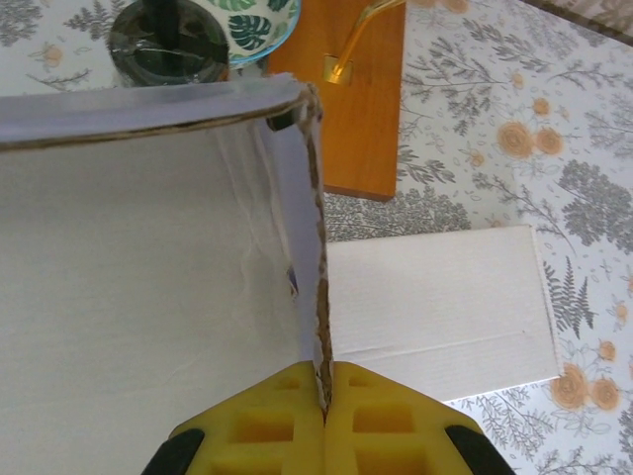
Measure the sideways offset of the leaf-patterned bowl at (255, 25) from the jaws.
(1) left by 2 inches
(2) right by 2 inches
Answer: 1
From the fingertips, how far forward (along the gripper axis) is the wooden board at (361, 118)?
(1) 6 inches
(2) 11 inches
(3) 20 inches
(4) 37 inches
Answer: 2
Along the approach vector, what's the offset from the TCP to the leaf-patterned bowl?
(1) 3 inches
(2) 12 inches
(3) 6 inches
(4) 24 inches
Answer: 2
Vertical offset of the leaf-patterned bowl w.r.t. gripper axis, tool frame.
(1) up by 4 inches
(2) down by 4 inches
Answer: 1
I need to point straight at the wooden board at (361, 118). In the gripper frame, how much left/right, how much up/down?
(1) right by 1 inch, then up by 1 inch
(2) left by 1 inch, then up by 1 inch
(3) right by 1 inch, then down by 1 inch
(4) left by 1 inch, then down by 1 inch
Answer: 1
